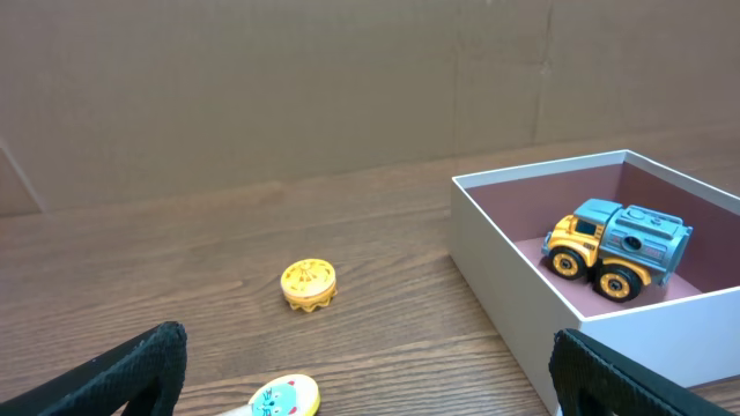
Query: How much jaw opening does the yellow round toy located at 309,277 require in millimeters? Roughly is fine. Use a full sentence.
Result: The real-world width of the yellow round toy located at 309,277 is close to 49 mm.
